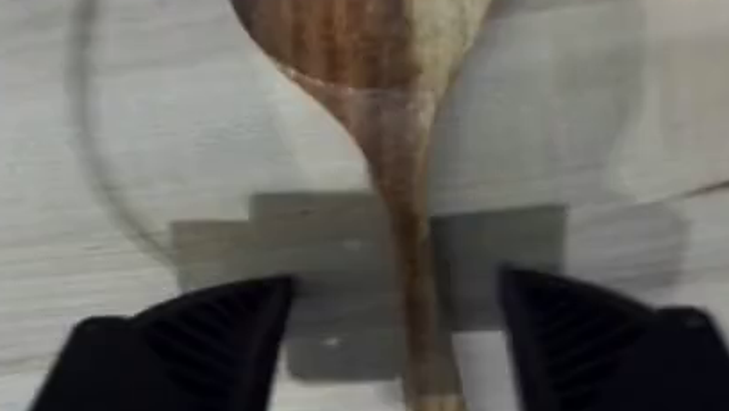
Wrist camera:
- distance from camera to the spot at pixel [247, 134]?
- The camera is 0.188 metres from the spot at pixel [247, 134].
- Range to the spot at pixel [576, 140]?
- That's 0.190 metres.
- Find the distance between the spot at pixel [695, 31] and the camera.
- Somewhere near 0.179 metres.
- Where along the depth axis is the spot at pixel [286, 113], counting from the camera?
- Close to 0.186 metres.
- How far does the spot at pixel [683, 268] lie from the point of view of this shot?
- I'd estimate 0.206 metres.
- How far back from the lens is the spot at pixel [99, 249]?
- Roughly 0.201 metres.
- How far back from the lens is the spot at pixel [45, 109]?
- Depth: 0.185 metres.
